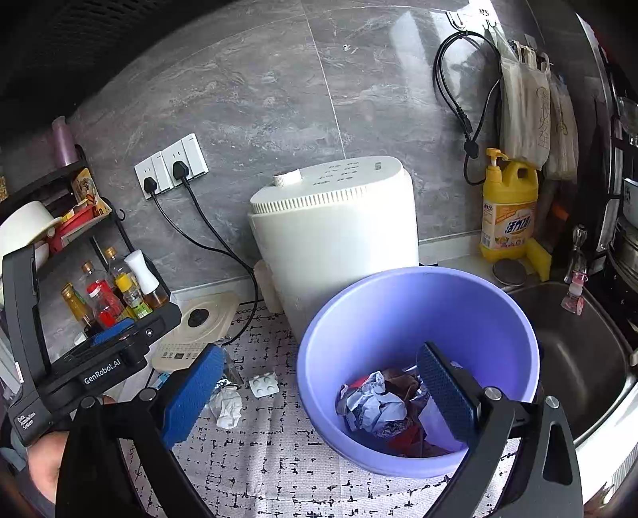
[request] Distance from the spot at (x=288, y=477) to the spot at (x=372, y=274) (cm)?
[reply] about 26.9 centimeters
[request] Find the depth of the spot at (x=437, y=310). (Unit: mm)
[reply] about 243 millimeters
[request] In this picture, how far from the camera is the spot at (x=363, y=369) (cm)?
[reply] about 28.1 centimeters
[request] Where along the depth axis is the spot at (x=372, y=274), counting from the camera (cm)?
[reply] about 24.9 centimeters
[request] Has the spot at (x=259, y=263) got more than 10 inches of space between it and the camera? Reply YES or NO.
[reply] YES
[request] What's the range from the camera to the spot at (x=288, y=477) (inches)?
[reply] about 8.8 inches
